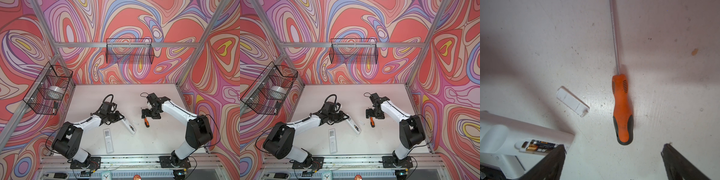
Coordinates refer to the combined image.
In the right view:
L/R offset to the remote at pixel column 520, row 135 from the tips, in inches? It comes to 5.3 inches left.
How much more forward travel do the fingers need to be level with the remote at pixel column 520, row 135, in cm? Roughly 4.6 centimetres ahead of the tips.
